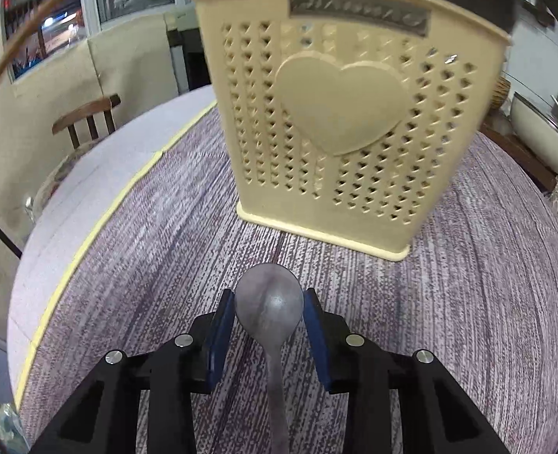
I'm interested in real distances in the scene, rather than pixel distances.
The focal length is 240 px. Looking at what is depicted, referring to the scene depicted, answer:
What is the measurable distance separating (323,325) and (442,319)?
0.332ft

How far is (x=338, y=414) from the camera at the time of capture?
0.306ft

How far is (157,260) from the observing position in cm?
15.6

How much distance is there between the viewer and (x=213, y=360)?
6.9 cm

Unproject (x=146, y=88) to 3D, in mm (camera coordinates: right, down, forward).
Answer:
(-493, -533, 698)

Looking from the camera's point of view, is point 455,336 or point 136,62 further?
point 136,62

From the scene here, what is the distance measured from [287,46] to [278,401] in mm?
162

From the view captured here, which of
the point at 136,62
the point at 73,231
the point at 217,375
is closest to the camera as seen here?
the point at 217,375

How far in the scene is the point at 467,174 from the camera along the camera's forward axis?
0.23m

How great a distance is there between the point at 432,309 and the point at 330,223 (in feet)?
0.30

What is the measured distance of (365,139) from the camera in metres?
0.10

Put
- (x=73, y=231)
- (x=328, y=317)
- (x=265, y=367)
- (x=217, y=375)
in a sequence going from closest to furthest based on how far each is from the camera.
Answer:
(x=217, y=375)
(x=328, y=317)
(x=265, y=367)
(x=73, y=231)

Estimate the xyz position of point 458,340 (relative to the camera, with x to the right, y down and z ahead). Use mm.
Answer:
(119, 73, 112)

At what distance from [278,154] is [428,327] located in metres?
0.14

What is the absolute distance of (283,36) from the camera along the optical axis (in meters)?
0.07

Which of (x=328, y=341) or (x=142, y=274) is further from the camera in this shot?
(x=142, y=274)

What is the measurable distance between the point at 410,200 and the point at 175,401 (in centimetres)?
13.6

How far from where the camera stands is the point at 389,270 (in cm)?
15.0

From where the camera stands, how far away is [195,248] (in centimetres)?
16.3

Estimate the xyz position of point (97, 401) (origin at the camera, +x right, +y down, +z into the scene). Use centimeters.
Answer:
(-5.3, 5.1, 4.1)

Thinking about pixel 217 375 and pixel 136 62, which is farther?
pixel 136 62

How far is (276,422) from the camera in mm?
89

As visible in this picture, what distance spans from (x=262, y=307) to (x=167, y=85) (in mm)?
975
